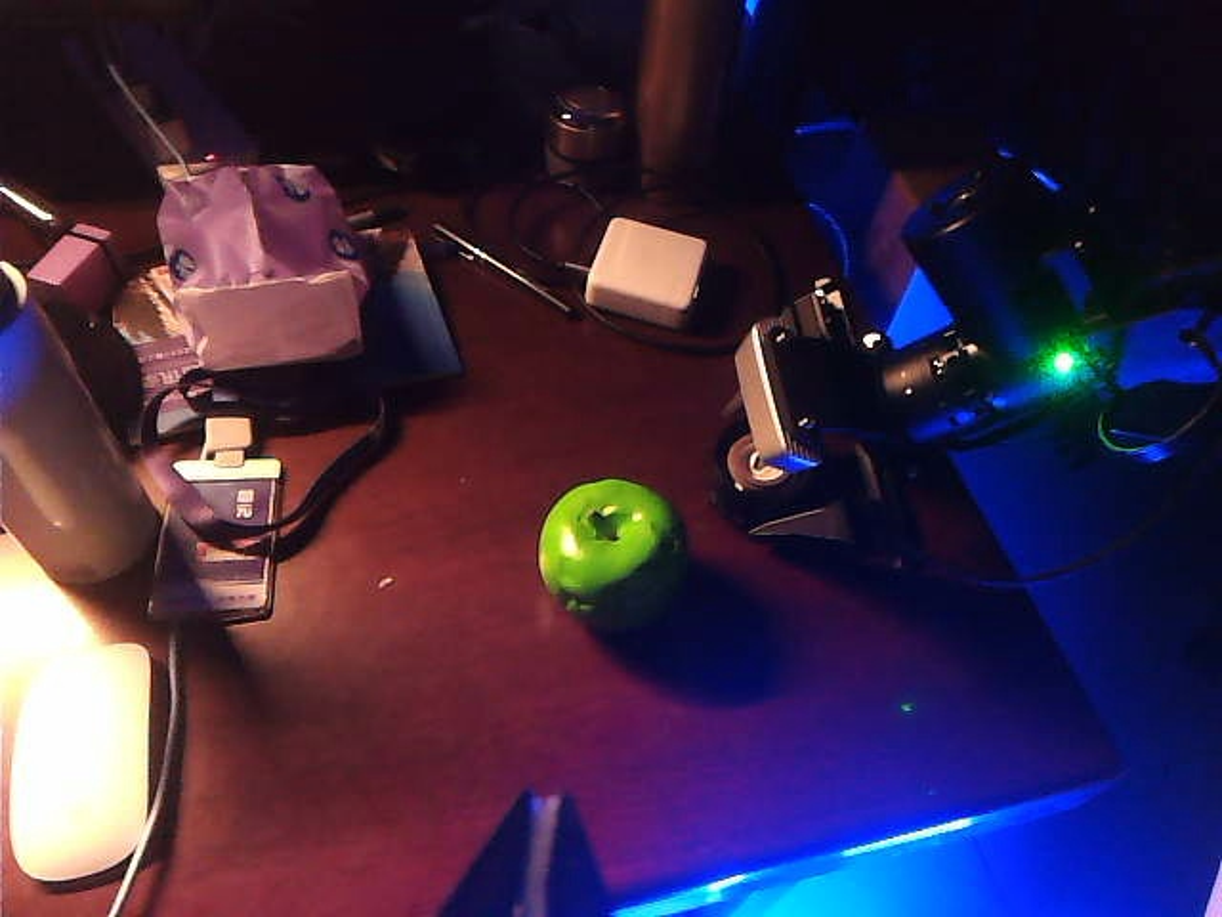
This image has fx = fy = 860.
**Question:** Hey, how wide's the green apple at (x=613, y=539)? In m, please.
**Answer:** 0.078 m.

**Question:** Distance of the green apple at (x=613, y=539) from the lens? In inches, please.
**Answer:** 17.7 in.

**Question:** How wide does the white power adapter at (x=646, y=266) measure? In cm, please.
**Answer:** 7.7 cm.

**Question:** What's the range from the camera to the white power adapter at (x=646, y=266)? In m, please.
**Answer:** 0.639 m.

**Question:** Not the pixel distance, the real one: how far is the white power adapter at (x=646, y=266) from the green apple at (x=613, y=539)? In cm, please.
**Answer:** 26.5 cm.

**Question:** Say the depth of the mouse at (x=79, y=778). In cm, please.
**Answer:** 40.5 cm.

